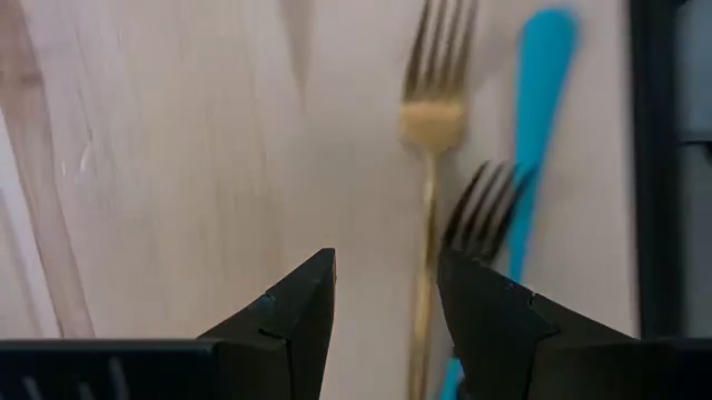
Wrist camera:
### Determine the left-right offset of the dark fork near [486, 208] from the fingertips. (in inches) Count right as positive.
+1.6

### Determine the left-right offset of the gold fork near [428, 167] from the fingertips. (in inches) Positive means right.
+0.7

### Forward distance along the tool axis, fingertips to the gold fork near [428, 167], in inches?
1.6

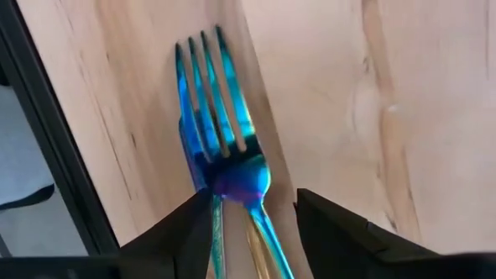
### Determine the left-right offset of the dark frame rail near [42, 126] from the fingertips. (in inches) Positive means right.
-4.1

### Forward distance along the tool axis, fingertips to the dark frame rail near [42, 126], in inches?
1.3

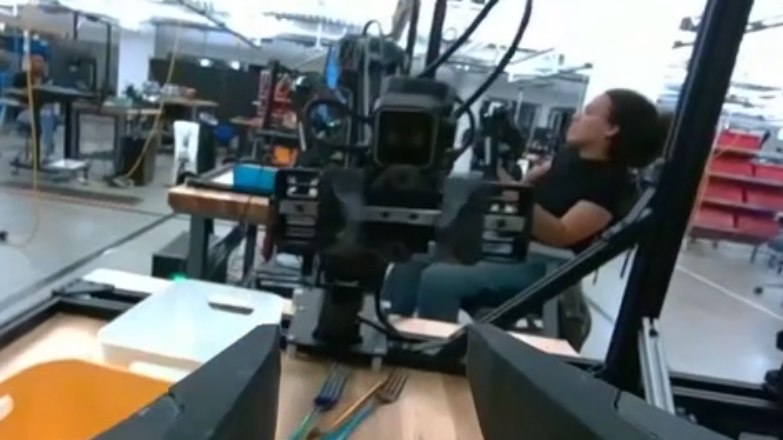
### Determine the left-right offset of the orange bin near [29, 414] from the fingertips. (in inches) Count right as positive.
-9.6

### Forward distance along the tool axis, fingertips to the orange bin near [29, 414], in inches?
9.8

